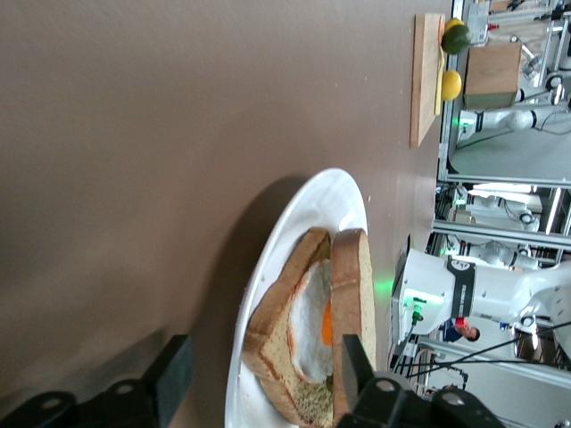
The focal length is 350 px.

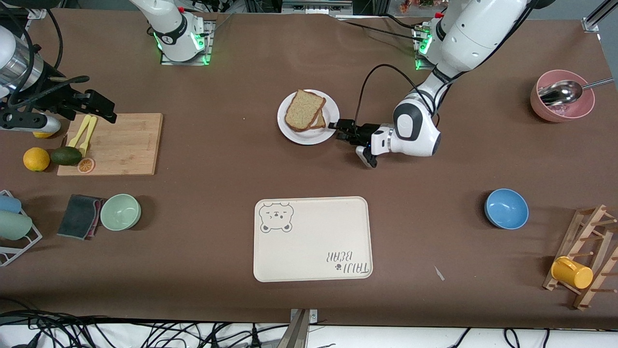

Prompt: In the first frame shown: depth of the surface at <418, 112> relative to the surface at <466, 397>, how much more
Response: approximately 58.5 centimeters

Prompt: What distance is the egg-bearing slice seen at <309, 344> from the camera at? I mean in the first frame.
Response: approximately 23.8 centimeters

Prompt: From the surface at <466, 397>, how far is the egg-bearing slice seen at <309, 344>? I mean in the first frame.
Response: approximately 14.7 centimeters

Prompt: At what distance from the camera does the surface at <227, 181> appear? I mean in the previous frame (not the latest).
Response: approximately 18.8 centimeters

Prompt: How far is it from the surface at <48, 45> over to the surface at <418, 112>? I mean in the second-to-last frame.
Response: approximately 68.9 centimeters

